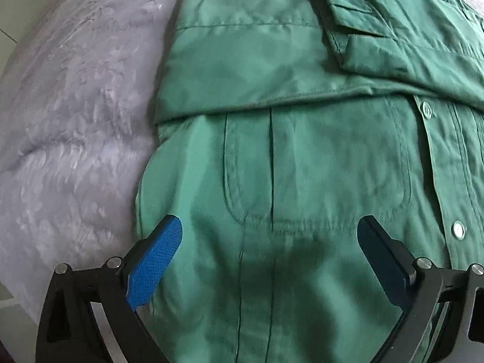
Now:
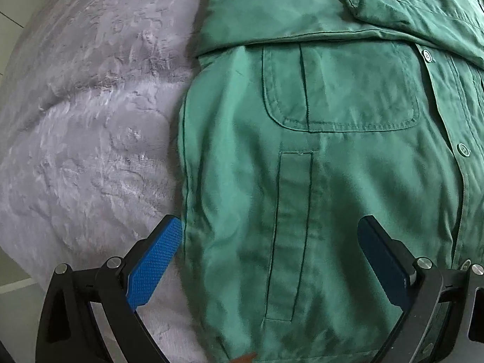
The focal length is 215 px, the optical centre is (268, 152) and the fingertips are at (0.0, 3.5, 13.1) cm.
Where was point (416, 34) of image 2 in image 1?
[415, 83]
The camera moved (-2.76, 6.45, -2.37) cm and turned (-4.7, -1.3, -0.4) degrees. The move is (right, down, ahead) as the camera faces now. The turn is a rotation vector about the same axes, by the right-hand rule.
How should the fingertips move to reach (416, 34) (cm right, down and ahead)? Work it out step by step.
Same point in image 1: (415, 83)
Lens distortion: too large to triangulate
Estimated depth ≈ 19.3 cm
Right of the camera ≈ 18.7 cm
Down from the camera ≈ -14.9 cm
Offset = (right, down, depth) - fingertips = (18.7, -14.9, 19.3) - (0.0, 3.5, 13.1) = (18.7, -18.4, 6.2) cm
Is that point where the fingertips would close? no
